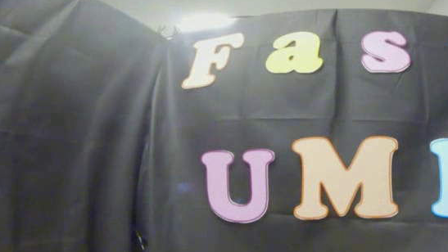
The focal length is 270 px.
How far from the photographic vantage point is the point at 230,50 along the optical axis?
4.165 ft

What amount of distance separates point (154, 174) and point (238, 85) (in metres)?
0.562

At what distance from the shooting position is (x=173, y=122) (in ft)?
4.074

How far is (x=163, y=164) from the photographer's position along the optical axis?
46.46 inches

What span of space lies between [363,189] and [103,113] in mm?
1128

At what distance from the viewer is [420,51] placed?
84.3 cm

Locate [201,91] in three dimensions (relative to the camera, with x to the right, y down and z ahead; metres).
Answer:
(-0.113, -0.186, 1.246)

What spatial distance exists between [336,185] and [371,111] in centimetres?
33.4

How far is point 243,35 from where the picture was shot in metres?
1.281

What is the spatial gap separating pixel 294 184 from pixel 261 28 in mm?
873

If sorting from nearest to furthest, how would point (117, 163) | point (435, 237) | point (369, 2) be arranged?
1. point (435, 237)
2. point (117, 163)
3. point (369, 2)

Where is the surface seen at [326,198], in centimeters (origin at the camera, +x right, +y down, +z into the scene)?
(34.2, 27.7, 82.7)

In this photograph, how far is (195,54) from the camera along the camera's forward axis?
1.370 metres

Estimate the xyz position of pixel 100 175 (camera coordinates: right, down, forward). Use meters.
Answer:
(-0.538, 0.192, 1.047)

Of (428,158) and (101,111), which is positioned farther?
(101,111)

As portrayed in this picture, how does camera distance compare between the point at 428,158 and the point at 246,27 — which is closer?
the point at 428,158

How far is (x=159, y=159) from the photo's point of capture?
3.909ft

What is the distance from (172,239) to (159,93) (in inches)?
31.13

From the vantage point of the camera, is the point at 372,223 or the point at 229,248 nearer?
the point at 372,223

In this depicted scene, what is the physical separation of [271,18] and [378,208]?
1.108 metres

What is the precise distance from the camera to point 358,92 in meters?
0.901

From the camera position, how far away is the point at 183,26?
170.4cm

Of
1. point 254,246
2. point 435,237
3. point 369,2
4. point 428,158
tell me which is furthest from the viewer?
point 369,2
